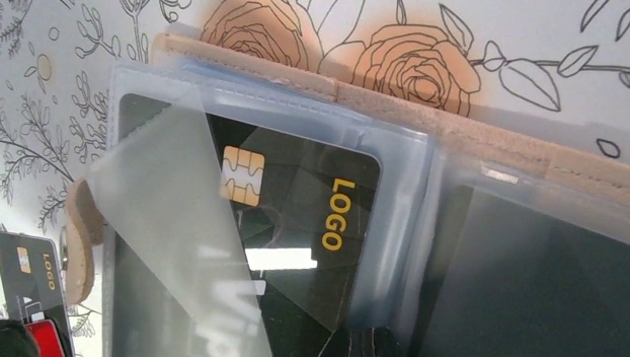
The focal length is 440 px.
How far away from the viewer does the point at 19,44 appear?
0.554 feet

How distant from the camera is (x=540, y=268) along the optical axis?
6.4 centimetres

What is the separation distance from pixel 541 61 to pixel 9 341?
13.5cm

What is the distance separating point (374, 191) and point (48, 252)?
6.16 inches

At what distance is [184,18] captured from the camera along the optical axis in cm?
11.7

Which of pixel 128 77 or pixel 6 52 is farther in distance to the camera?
pixel 6 52

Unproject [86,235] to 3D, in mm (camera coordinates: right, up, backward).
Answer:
(-47, -12, -94)

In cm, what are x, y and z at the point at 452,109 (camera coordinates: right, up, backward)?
(2.6, 1.3, -7.9)

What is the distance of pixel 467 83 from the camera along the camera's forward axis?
3.02 inches

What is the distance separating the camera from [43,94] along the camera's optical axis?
165 millimetres

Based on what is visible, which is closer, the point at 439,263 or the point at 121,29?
the point at 439,263

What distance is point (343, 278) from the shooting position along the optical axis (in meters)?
0.087

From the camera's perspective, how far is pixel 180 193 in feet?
0.309

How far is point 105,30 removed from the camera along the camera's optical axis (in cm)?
13.8

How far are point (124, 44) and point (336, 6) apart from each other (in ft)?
0.241

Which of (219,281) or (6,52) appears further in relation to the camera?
(6,52)

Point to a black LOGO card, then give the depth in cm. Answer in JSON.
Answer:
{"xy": [33, 274], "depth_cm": 19.1}

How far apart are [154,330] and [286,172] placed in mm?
53
